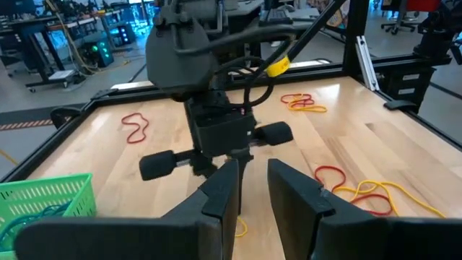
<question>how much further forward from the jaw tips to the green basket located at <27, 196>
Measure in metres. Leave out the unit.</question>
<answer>0.175</answer>
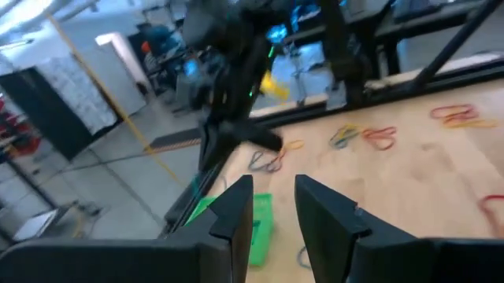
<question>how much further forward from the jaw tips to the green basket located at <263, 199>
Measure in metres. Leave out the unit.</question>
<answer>0.288</answer>
